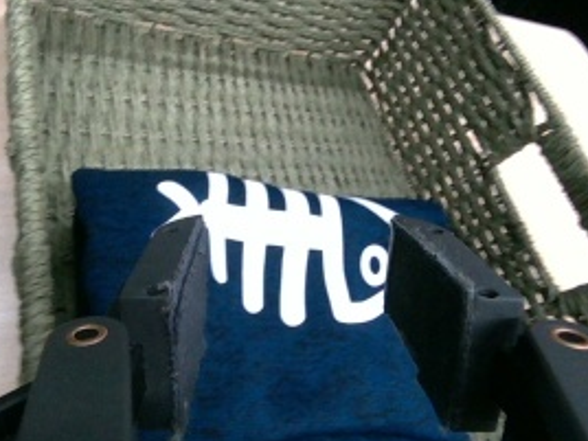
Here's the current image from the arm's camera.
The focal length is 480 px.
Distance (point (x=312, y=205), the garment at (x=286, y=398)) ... 89 mm
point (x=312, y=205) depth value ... 231 mm
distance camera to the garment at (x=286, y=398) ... 191 mm
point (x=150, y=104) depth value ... 288 mm
